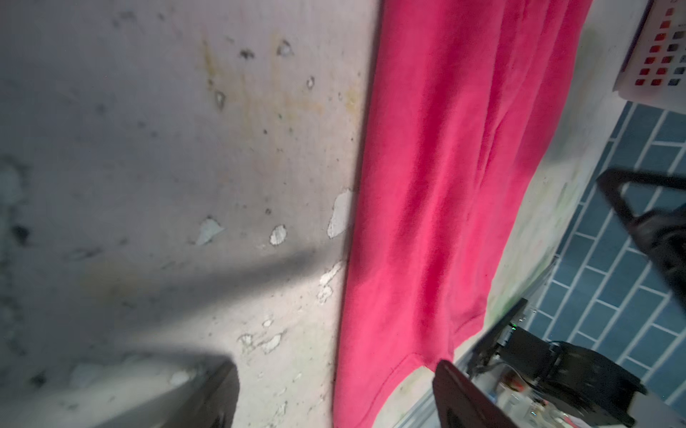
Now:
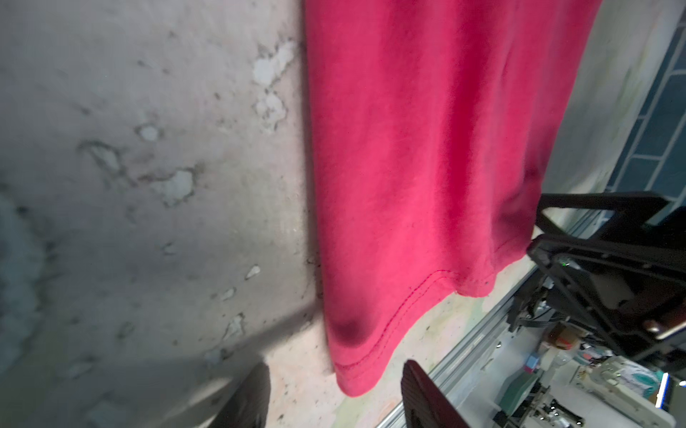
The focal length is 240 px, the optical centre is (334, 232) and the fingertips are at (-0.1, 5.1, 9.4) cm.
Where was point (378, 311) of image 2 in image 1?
[369, 391]
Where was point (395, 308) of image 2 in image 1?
[380, 385]
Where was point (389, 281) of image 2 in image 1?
[378, 369]
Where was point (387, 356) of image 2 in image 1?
[370, 419]
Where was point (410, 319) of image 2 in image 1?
[390, 390]
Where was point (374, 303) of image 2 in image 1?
[367, 386]
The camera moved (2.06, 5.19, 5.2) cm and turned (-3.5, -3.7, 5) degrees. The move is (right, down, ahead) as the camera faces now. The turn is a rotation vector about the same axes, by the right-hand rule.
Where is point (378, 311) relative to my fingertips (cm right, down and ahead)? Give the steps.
Same point in image 1: (369, 391)
Lens distortion: small, but non-square pixels can throw off triangulation
Depth by eye ~ 11.2 cm
Right of the camera ~ 2.1 cm
Down from the camera ~ 3.5 cm
From the fingertips = (right, down, depth) - fingertips = (2.1, 3.5, 11.2) - (-0.1, 5.1, 9.4) = (2.2, -1.6, 1.8) cm
Between the fingers? no
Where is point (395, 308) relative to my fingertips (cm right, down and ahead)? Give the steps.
Same point in image 1: (380, 385)
Lens distortion: small, but non-square pixels can throw off triangulation
Depth by eye ~ 12.2 cm
Right of the camera ~ 3.1 cm
Down from the camera ~ 3.6 cm
From the fingertips = (right, down, depth) - fingertips = (3.1, 3.6, 12.2) - (-0.1, 5.1, 9.4) = (3.2, -1.5, 2.8) cm
Between the fingers? no
